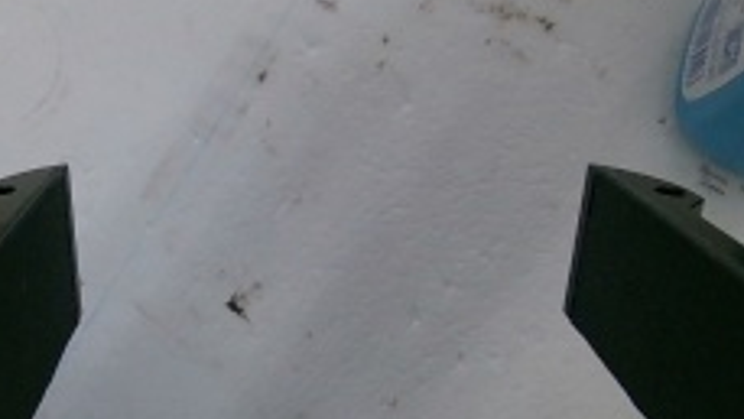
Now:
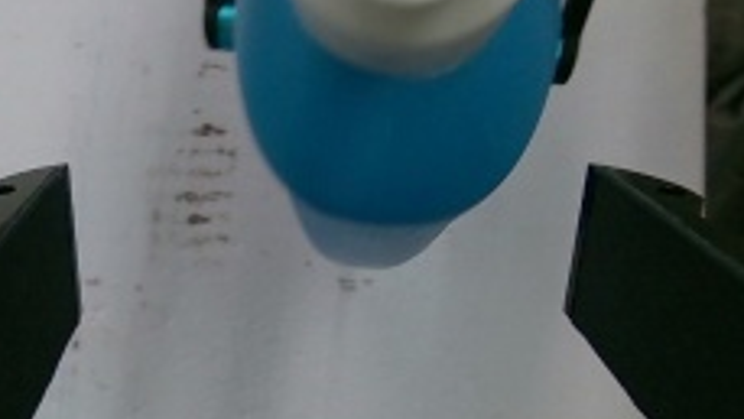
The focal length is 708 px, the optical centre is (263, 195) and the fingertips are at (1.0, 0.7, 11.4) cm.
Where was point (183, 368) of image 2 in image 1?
[393, 177]
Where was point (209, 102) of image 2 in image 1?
out of view
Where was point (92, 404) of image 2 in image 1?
[245, 166]
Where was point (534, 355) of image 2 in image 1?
out of view
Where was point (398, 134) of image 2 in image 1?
out of view
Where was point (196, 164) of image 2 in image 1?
out of view
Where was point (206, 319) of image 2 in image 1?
[461, 126]
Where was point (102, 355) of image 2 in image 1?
[290, 112]
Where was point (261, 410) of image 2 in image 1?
[476, 292]
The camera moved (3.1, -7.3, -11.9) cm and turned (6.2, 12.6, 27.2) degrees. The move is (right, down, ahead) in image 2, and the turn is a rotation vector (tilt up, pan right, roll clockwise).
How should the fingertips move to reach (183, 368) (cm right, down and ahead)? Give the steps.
Match in image 1: (393, 177)
Lens distortion: small
Corrected for the turn = (393, 177) rotated by (-6.2, -12.6, -27.2) degrees = (237, 230)
Parallax in y = 230 - 368 = -138 px
Pixels from centre = 230 - 195 = 35 px
Depth = (focal length * move down - pixels from centre * move ahead) / parallax = (708 * (-7.3) - 35 * (-11.9)) / (-138) = (-5168.4 - (-416.5)) / (-138) = -4751.9 / (-138) = 34.4 cm
Right of the camera = (x - centre x) * depth / focal length = (183 - 263) * 34.4 / 708 = -3.9 cm
Down from the camera = (y - centre y) * depth / focal length = (368 - 195) * 34.4 / 708 = 8.4 cm
From the fingertips = (right, down, depth) - fingertips = (-3.9, 8.4, 34.4) - (1.0, 0.7, 11.4) = (-4.9, 7.7, 23.0) cm
If I closed now, would that point be between the fingertips? no
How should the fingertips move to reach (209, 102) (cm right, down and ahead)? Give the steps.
Match in image 1: out of view, so can't triangulate
Estimated depth: about 36.2 cm
Right of the camera = (x - centre x) * depth / focal length = (209 - 263) * 36.2 / 708 = -2.8 cm
Down from the camera = (y - centre y) * depth / focal length = (102 - 195) * 36.2 / 708 = -4.8 cm
From the fingertips = (right, down, depth) - fingertips = (-2.8, -4.8, 36.2) - (1.0, 0.7, 11.4) = (-3.8, -5.5, 24.8) cm
If I closed now, would that point be between the fingertips? no
